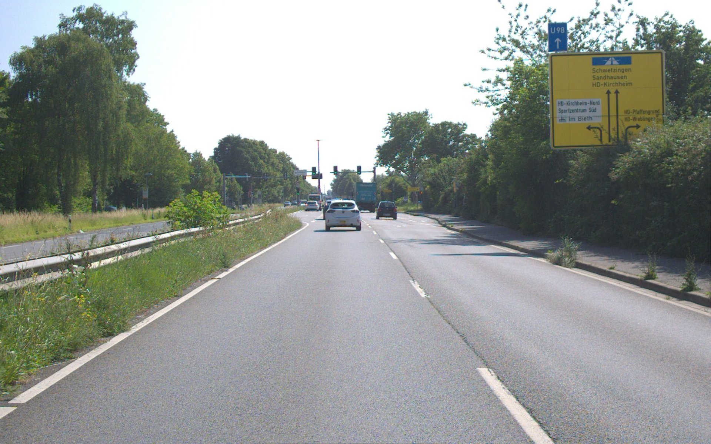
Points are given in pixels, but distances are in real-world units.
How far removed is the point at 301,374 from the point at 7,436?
335 cm

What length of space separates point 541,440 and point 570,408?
50.2 inches

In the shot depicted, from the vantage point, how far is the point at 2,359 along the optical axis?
9.57 metres

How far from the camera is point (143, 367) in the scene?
37.0ft

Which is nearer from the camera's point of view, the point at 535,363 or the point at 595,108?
the point at 535,363

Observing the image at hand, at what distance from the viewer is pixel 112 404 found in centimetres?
937

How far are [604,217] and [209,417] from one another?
30.5 m

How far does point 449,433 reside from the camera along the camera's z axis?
844 cm

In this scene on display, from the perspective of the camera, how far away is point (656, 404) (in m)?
9.50

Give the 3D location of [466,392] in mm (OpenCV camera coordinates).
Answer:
(911, 1393, 10177)

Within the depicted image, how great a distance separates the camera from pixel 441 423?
8635mm

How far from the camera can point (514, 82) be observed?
52.3 m

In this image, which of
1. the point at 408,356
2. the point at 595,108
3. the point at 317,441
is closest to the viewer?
the point at 317,441

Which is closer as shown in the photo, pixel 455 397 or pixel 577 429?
pixel 577 429

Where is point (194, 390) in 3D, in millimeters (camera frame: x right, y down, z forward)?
(-1260, 1371, 10088)

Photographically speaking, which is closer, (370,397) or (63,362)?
(370,397)

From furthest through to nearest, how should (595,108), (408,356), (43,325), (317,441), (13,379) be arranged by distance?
(595,108) > (408,356) > (43,325) > (13,379) > (317,441)

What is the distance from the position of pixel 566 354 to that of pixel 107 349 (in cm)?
457

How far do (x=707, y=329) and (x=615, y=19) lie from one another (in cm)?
3747

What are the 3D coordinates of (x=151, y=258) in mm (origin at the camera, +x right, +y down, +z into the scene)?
(-3294, 664, 20748)

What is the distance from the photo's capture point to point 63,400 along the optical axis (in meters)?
9.50

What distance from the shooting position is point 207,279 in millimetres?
22308

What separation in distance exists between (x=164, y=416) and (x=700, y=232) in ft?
68.5
